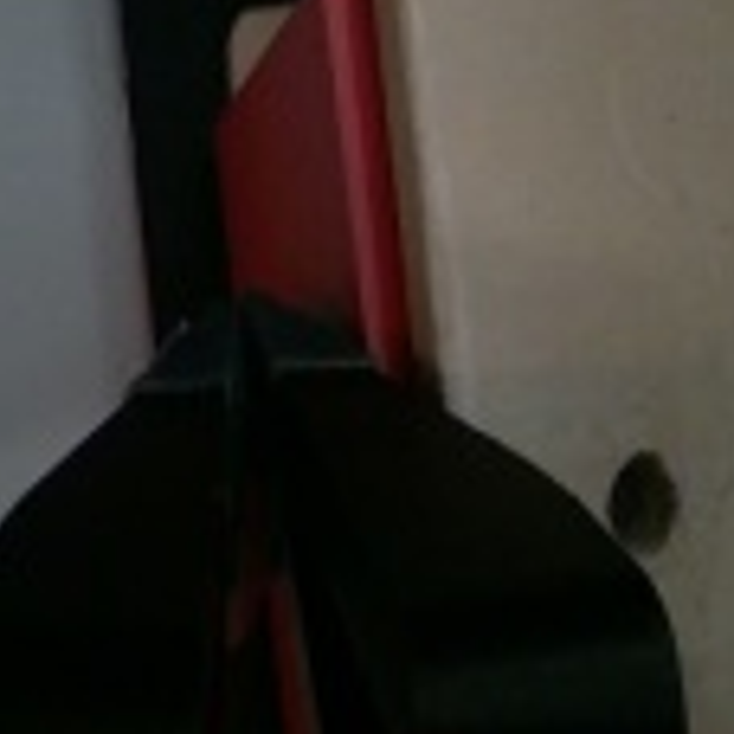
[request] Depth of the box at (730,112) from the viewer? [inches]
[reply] roughly 5.3 inches
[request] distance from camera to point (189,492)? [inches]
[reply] roughly 3.6 inches
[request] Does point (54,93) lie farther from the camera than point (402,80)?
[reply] yes
